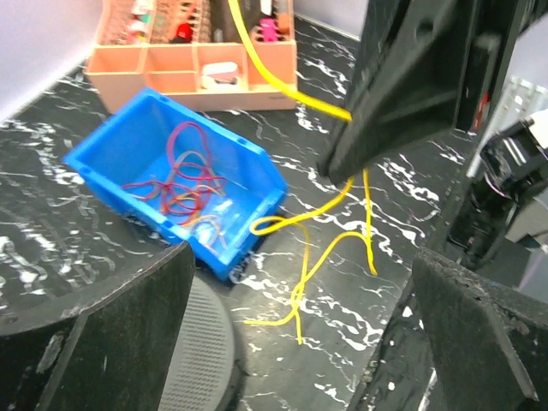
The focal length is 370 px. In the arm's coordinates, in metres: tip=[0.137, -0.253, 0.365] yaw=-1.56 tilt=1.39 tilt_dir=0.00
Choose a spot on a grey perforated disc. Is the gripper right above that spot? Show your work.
Grey perforated disc: at (199, 384)
Going straight down, the gripper lands at: (289, 363)
Gap right in the image ≈ -0.093 m
Gap up in the image ≈ -0.030 m
Image right, in the arm's axes = (cos(yaw), sin(yaw)) = (cos(-1.56), sin(-1.56)) = (0.011, -1.000)
Image up, in the arm's axes = (-sin(yaw), cos(yaw)) = (1.000, 0.011)
Move = gap right × image right + gap up × image up = -0.093 × (0.011, -1.000) + (-0.030) × (1.000, 0.011) = (-0.031, 0.093) m
New position = tip + move = (0.137, -0.253) + (-0.031, 0.093) = (0.106, -0.160) m
Length of the move = √((-0.031)² + 0.093²) = 0.098 m
Lined up (within 0.02 m)? 0.098 ≥ 0.02, so no
